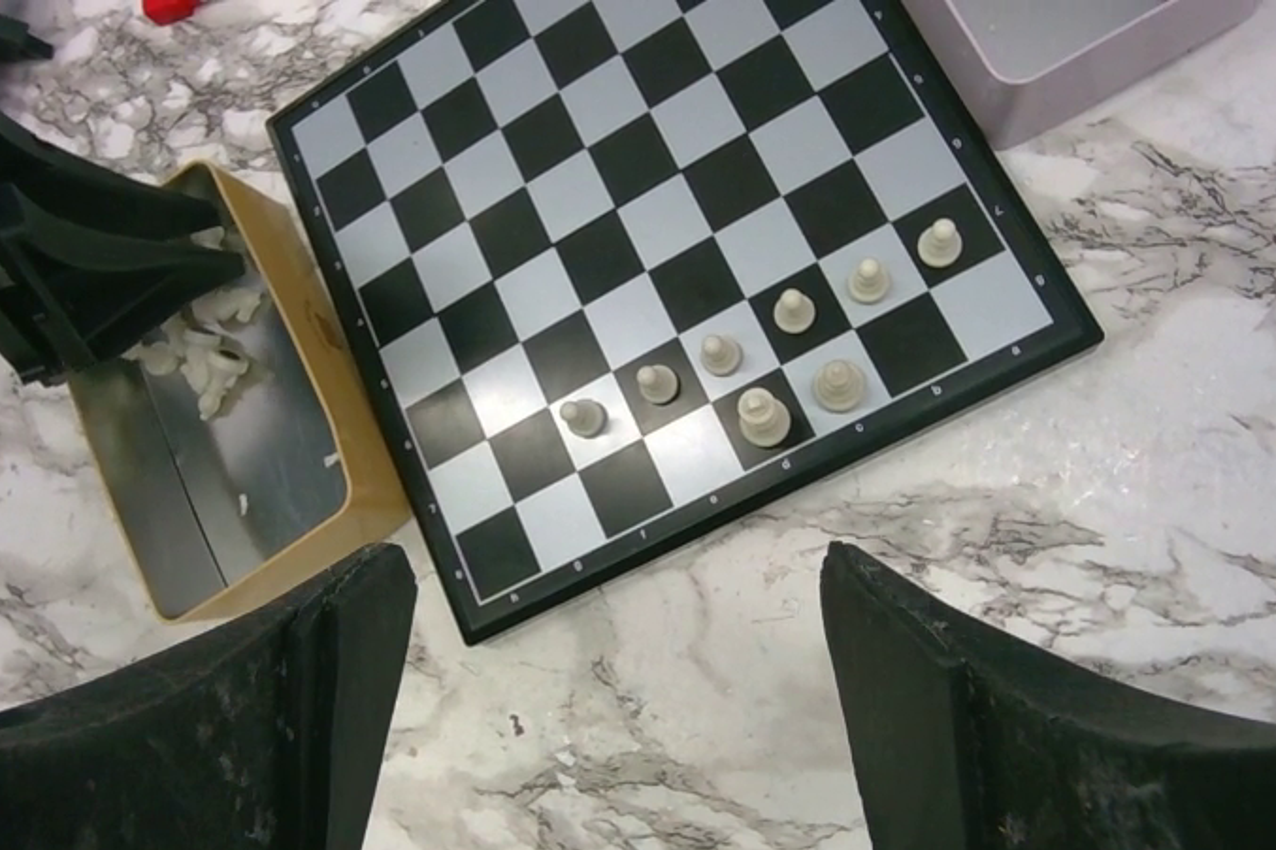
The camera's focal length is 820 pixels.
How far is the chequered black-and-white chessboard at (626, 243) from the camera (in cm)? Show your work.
Real size: about 27.7 cm
Edges: (363, 370), (949, 89)
Size in the image = sqrt((949 - 363)^2 + (370 - 89)^2) = 650 px
Depth = focal length * real size / size in the image = 820 * 27.7 / 650 = 34.9 cm
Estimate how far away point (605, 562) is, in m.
0.338
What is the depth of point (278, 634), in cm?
9.9
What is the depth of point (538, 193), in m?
0.362
